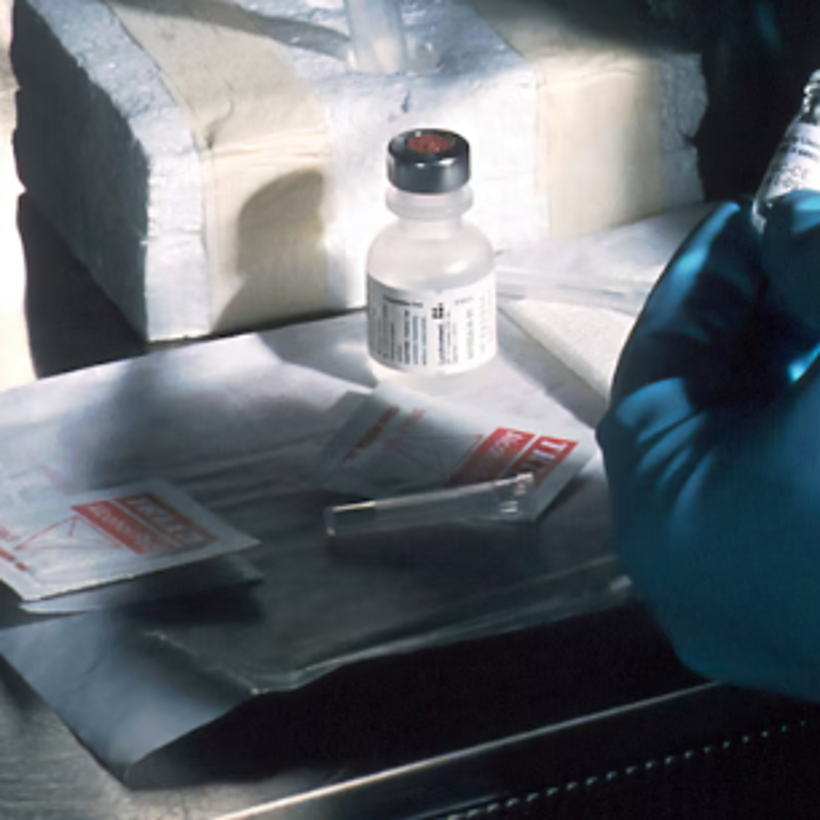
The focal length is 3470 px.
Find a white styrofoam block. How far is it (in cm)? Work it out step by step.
Location: (293, 4)
Edge pixels: (20, 148), (700, 105)
Size in the image = sqrt((700 - 20)^2 + (148 - 105)^2) = 681 px
Physical size: about 15.8 cm
Depth = focal length * physical size / size in the image = 3470 * 15.8 / 681 = 80.5 cm
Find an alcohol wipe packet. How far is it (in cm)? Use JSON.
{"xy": [92, 537], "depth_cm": 71.1}
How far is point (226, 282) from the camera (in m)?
0.784
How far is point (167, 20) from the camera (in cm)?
81.3
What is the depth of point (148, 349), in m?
0.781
